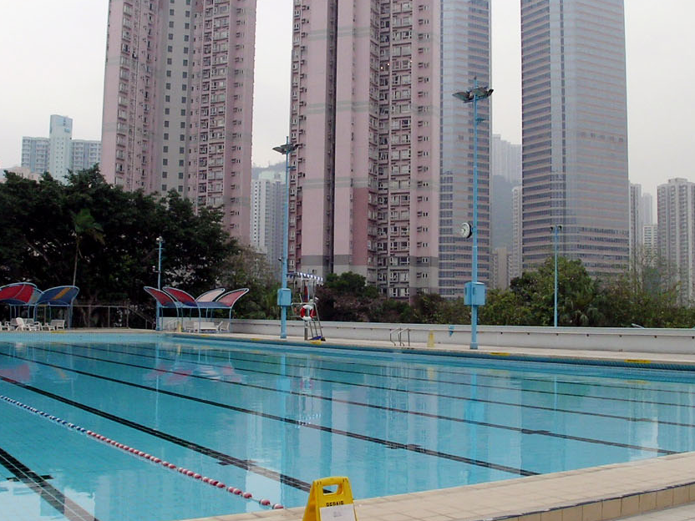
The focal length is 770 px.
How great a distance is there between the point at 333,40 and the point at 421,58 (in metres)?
8.46

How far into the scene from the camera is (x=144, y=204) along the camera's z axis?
39506mm

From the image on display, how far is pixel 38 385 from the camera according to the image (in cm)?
1424

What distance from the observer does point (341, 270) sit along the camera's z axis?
6752cm

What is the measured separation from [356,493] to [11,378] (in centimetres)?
1103

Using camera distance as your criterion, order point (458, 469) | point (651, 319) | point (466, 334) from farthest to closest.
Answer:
point (651, 319), point (466, 334), point (458, 469)

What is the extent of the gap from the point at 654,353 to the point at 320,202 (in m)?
51.1

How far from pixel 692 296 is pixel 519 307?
69.8 feet

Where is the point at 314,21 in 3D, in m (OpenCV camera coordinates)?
(-2.98, -21.82, 70.95)

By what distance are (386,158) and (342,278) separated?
66.3ft

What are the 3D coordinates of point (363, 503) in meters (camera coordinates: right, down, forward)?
(0.11, 1.57, 5.00)

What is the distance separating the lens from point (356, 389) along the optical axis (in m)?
14.7

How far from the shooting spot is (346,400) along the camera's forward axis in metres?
13.0

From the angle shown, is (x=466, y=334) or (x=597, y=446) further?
(x=466, y=334)

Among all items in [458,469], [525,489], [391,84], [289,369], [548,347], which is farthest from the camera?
[391,84]

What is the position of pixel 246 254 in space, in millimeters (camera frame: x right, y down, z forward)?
(-8170, -501, 63256)

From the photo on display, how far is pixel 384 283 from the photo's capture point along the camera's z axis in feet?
229

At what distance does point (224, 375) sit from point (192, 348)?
9.86 meters

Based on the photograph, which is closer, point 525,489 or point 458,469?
point 525,489

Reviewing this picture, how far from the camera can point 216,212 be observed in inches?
1662

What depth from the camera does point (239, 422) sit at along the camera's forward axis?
411 inches

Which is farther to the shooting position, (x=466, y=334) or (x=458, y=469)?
(x=466, y=334)

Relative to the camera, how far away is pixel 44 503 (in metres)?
6.08
